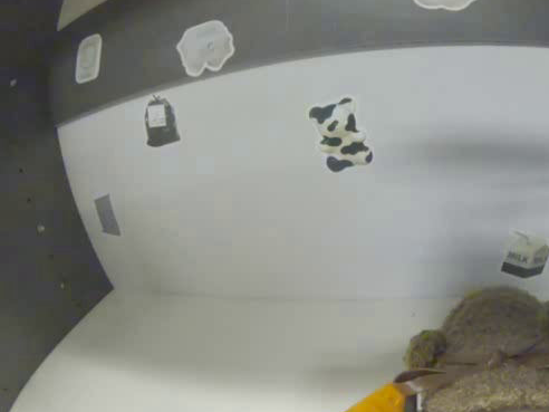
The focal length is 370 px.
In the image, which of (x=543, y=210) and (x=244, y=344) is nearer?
(x=543, y=210)

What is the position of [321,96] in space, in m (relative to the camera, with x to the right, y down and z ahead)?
(0.026, -0.079, 0.220)

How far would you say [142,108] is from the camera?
27.8 cm

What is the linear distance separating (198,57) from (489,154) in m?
0.22

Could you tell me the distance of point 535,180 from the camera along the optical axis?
0.18 metres

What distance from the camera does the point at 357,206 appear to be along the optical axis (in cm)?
24.0

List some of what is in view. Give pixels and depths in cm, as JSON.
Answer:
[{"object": "fuzzy brown shoe", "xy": [509, 353], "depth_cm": 10.1}]

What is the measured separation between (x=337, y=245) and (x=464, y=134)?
0.13 m

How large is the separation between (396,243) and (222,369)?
0.17 m

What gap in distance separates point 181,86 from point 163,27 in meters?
0.06

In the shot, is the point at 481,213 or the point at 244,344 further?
the point at 244,344

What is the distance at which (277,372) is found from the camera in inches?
8.68

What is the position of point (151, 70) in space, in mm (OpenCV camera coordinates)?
(-111, -118, 262)

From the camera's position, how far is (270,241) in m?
0.28

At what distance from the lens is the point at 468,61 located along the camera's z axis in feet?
0.58

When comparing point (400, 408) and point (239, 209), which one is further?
point (239, 209)

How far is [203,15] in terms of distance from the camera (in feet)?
0.75

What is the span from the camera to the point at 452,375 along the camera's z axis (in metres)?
0.10
